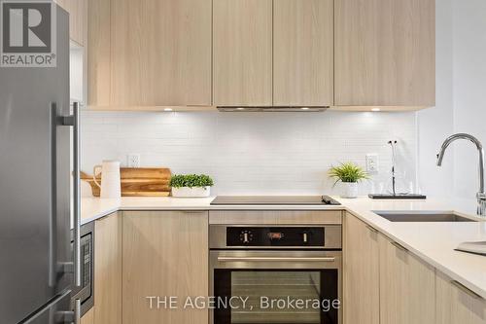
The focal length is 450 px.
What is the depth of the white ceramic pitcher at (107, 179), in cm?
299.6
